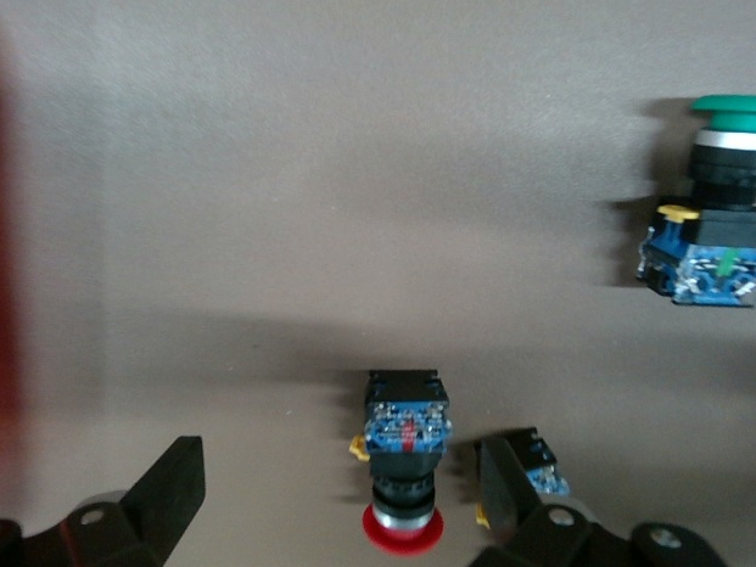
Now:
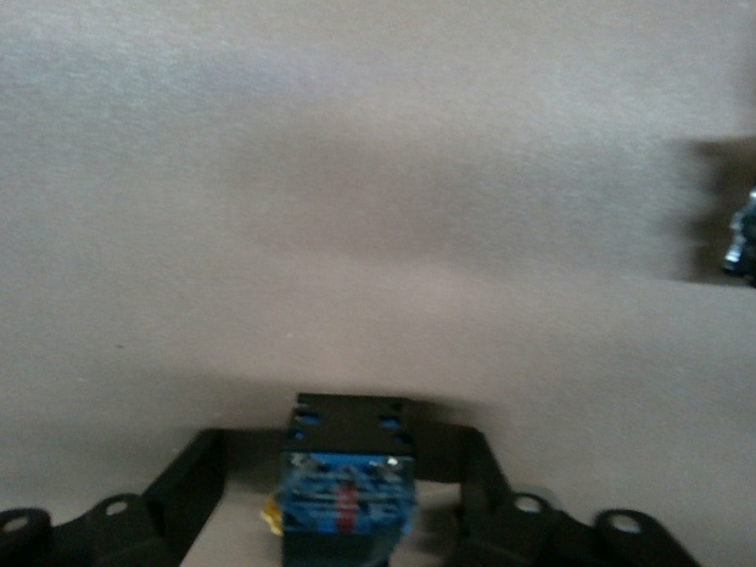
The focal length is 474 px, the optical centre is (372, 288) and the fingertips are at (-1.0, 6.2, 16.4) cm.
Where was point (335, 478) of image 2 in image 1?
[402, 417]
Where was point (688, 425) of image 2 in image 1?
[625, 379]
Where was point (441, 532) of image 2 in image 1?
[464, 462]
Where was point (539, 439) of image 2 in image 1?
[527, 393]
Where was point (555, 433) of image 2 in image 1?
[538, 388]
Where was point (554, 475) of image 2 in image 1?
[539, 417]
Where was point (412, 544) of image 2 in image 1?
[446, 470]
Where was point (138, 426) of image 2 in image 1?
[267, 395]
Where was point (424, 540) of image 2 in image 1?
[454, 468]
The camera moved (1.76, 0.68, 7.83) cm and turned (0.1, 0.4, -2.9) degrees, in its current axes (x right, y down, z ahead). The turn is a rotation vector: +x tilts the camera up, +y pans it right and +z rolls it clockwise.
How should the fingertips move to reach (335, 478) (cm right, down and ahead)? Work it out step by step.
Same point in image 1: (402, 417)
Lens distortion: small
Without the rotation = (402, 417) rotated by (-0.1, -0.4, 2.9) degrees = (392, 419)
Disparity in y = 419 - 478 = -59 px
Pixels from centre = 419 - 288 = 131 px
Depth = (focal length · move down - pixels from centre · move ahead) / disparity = (474 · 0.68 - 131 · 7.83) / (-59) = (322.32 - 1025.73) / (-59) = -703.41 / (-59) = 11.9 cm
Right of the camera = (x - centre x) · depth / focal length = (335 - 372) · 11.9 / 474 = -0.9 cm
Down from the camera = (y - centre y) · depth / focal length = (478 - 288) · 11.9 / 474 = 4.8 cm
From the fingertips = (right, down, depth) - fingertips = (-0.9, 4.8, 11.9) - (-1.0, 6.2, 16.4) = (0.1, -1.4, -4.5) cm
Between the fingers? maybe
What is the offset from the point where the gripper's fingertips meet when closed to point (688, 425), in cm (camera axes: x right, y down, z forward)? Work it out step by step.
Same point in image 1: (625, 379)
Lens distortion: small
Without the rotation = (625, 379) rotated by (-0.1, -0.4, 2.9) degrees = (616, 392)
Disparity in x = 616 - 688 = -72 px
Pixels from centre = 616 - 372 = 244 px
Depth = (focal length · move right - pixels from centre · move ahead) / disparity = (474 · 1.76 - 244 · 7.83) / (-72) = (834.24 - 1910.52) / (-72) = -1076.28 / (-72) = 14.9 cm
Right of the camera = (x - centre x) · depth / focal length = (688 - 372) · 14.9 / 474 = 9.9 cm
Down from the camera = (y - centre y) · depth / focal length = (425 - 288) · 14.9 / 474 = 4.3 cm
From the fingertips = (right, down, depth) - fingertips = (9.9, 4.3, 14.9) - (-1.0, 6.2, 16.4) = (10.9, -1.9, -1.5) cm
Between the fingers? no
